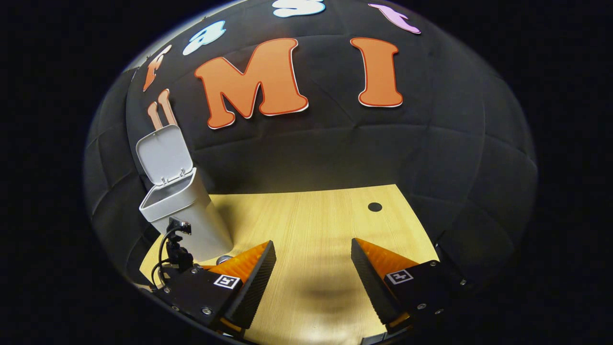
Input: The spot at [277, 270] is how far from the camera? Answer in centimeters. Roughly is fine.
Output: About 38 cm
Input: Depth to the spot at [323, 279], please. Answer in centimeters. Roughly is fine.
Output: About 34 cm
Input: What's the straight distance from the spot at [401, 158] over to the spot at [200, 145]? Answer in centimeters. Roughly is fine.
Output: About 81 cm
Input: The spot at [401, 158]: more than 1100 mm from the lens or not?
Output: No
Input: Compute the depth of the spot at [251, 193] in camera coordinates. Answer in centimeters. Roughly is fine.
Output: About 70 cm
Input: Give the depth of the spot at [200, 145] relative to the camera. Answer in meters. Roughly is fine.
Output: About 0.51 m
